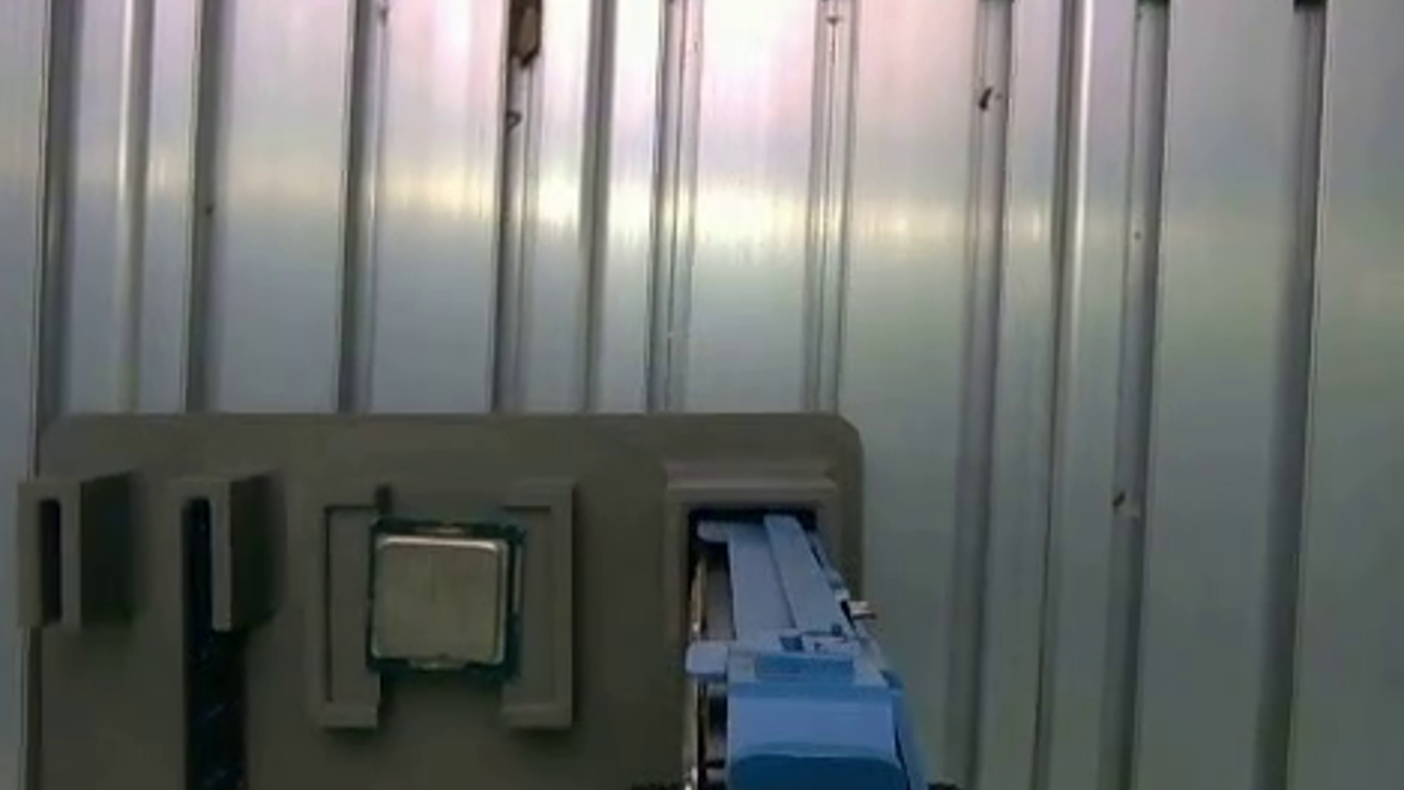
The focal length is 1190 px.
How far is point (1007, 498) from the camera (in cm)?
30.2
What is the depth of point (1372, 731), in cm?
30.0
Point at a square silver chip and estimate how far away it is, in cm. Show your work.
Position in the image: (438, 585)
Edge pixels: (371, 598), (511, 604)
Size in pixels = √((511 − 371)² + (604 − 598)²) = 140 px
Real size ≈ 3.4 cm
Depth = focal length × real size ÷ size in pixels = 1190 × 3.4 ÷ 140 = 28.9 cm
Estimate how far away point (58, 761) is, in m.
0.30
